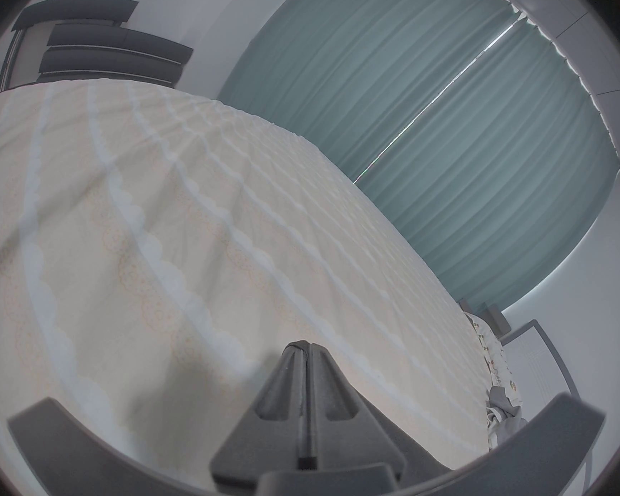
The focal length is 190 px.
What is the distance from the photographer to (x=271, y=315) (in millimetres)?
136

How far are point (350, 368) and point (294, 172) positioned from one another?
39.2 centimetres

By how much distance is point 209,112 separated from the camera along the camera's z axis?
0.333 m

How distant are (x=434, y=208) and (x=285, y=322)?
4.676 feet

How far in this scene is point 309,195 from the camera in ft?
1.221

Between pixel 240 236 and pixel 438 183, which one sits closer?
pixel 240 236

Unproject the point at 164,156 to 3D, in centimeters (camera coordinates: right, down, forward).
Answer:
(-16.3, -10.4, 16.2)

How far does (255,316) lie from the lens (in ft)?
0.413

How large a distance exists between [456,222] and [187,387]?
1580 mm

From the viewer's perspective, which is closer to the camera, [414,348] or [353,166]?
[414,348]

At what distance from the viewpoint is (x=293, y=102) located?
1.286m

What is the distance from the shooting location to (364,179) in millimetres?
1308

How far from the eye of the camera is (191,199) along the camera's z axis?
0.154 meters

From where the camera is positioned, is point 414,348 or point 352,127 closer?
point 414,348

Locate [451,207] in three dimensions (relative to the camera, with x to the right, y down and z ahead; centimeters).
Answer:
(100.8, -29.5, 112.5)

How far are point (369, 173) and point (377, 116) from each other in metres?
0.422

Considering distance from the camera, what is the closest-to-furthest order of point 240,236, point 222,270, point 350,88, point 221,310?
1. point 221,310
2. point 222,270
3. point 240,236
4. point 350,88

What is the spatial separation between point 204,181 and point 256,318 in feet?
0.527

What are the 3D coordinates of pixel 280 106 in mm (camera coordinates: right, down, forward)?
(-242, -1205, 1335)

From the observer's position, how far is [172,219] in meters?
0.127

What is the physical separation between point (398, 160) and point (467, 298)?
128.7 cm

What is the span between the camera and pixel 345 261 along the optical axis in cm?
28.1

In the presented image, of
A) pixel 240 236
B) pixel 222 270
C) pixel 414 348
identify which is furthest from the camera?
pixel 414 348
